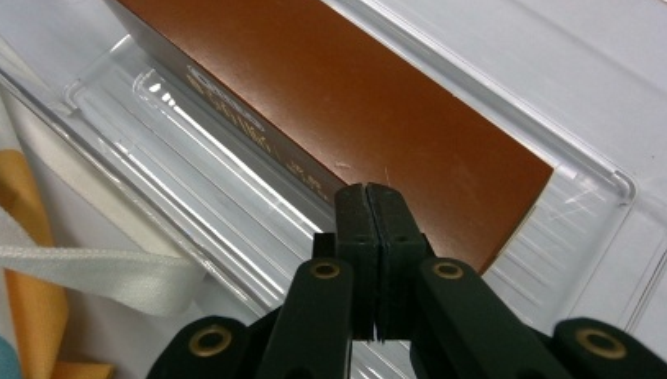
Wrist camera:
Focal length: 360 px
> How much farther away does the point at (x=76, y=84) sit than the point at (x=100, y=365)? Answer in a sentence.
Subtracting the depth of the point at (x=100, y=365) from that of the point at (x=76, y=84) gives 37 mm.
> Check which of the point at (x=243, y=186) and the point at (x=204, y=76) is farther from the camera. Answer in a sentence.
Comparing the point at (x=204, y=76) and the point at (x=243, y=186), the more distant object is the point at (x=243, y=186).
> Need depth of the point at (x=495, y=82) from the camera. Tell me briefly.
The scene depth at the point at (x=495, y=82) is 187 mm.
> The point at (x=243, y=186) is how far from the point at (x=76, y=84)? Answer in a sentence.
As the crow flies, the point at (x=76, y=84) to the point at (x=243, y=186) is 103 mm.
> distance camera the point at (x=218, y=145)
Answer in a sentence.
The point at (x=218, y=145) appears at a camera distance of 172 mm.
